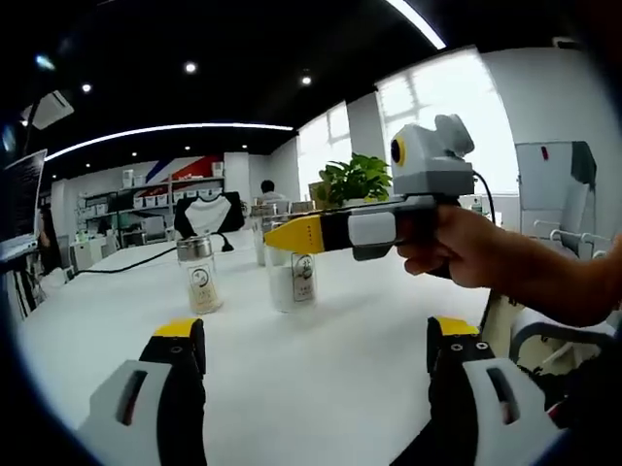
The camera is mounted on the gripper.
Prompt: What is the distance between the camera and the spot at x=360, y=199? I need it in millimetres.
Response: 929 mm.

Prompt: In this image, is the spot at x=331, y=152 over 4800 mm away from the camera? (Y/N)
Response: N

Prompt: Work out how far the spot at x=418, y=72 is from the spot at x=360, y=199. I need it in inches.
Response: Close to 94 in.

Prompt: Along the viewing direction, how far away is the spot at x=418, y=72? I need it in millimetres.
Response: About 1808 mm.

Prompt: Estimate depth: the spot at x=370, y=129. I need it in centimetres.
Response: Its depth is about 265 cm.

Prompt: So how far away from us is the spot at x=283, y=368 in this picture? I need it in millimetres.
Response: Estimated at 122 mm.

